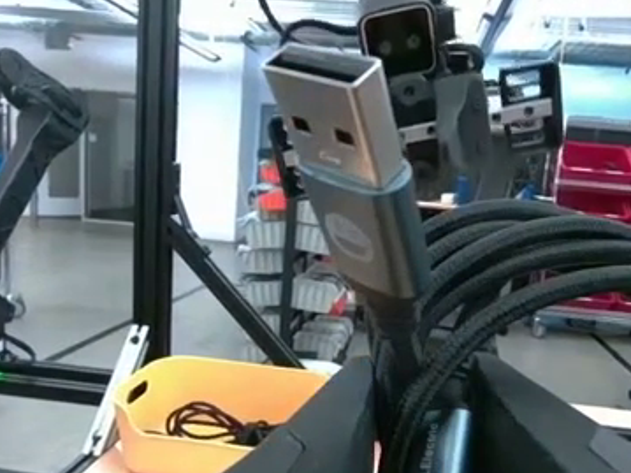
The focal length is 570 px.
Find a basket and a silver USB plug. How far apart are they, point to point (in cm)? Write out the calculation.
Basket: at (261, 392), depth ≈ 60.7 cm
Silver USB plug: at (327, 83), depth ≈ 7.1 cm
Difference in the image plane ≈ 17.6 cm
Depth difference = 60.7 − 7.1 = 53.6 cm
Total distance = √(difference in the image plane² + depth difference²) = √(17.6² + 53.6²) = 56.4 cm
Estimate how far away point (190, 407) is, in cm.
58.5
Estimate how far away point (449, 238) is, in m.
0.101
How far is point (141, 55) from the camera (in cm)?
59.4
